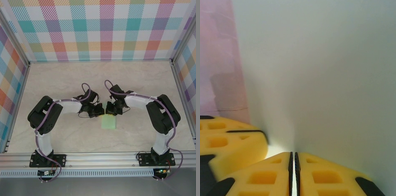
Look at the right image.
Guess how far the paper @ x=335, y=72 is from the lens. Estimated at 7.1 centimeters.
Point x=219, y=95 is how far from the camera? That's 11.2 centimeters.
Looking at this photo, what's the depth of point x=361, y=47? About 6.4 centimeters.
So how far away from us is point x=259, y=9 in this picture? It's about 7.5 centimeters away.
